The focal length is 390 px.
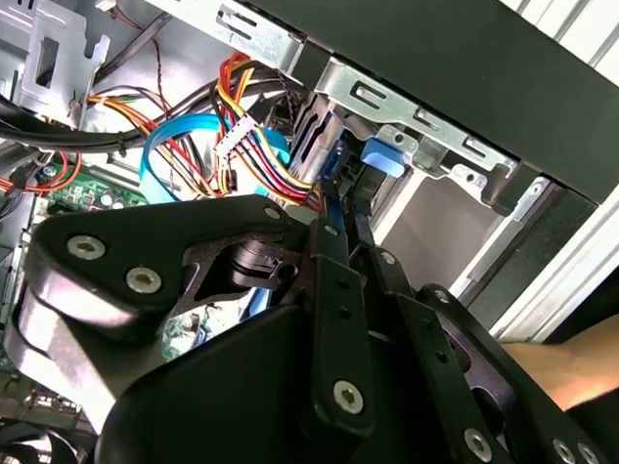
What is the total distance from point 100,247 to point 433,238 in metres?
0.198

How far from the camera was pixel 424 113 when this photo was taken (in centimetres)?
13.4

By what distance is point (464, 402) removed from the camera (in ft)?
0.244

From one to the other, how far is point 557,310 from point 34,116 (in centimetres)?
49.2

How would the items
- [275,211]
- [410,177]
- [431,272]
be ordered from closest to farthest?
1. [275,211]
2. [410,177]
3. [431,272]

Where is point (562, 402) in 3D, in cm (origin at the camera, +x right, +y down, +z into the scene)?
(26.9, 18.2, 40.7)

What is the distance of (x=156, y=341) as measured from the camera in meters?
0.072

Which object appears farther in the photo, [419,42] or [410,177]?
[410,177]

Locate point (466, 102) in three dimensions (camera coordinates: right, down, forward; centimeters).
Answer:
(5.3, -4.4, 12.9)

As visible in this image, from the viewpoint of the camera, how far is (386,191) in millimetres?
167

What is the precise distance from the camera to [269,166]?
0.470ft

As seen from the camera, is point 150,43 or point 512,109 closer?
point 512,109

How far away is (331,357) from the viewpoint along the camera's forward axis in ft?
0.230

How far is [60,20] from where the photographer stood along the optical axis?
0.201 metres

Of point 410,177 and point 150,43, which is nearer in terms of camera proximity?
point 410,177

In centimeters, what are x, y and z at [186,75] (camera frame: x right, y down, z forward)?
(-8.7, -11.1, 27.2)

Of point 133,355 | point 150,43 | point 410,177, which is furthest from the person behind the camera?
point 150,43

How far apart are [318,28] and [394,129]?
0.156ft

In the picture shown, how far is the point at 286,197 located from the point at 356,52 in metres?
0.058

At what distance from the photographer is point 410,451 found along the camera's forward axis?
0.067 m

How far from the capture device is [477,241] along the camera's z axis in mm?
178

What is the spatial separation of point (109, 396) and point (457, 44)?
0.130m

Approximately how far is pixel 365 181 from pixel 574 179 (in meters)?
0.079
